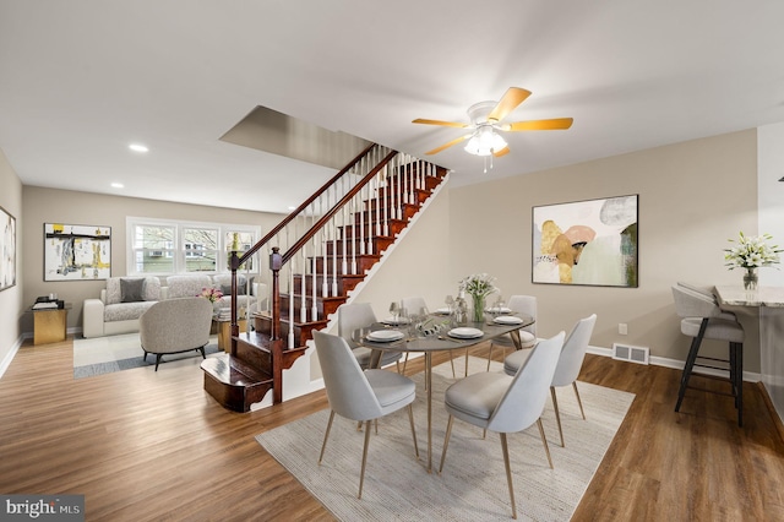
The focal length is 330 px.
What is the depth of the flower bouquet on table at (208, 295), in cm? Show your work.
Endpoints: (202, 288), (222, 298)
Physical span ~ 29.8 cm
Span in the image = sqrt((222 - 202)**2 + (298 - 288)**2) = 22 px
Depth = focal length * physical span / span in the image = 330 * 29.8 / 22 = 447.0 cm
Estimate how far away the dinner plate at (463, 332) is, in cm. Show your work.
Endpoints: (447, 333), (483, 333)
Physical span ~ 24.2 cm
Span in the image = 483 - 447 = 36 px
Depth = focal length * physical span / span in the image = 330 * 24.2 / 36 = 221.8 cm
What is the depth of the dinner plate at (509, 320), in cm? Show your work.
Endpoints: (492, 319), (523, 321)
Physical span ~ 24.0 cm
Span in the image = sqrt((523 - 492)**2 + (321 - 319)**2) = 31 px
Depth = focal length * physical span / span in the image = 330 * 24.0 / 31 = 255.5 cm
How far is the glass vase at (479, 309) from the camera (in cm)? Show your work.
Endpoints: (478, 295), (478, 322)
Physical span ~ 22.1 cm
Span in the image = 322 - 295 = 27 px
Depth = focal length * physical span / span in the image = 330 * 22.1 / 27 = 270.1 cm
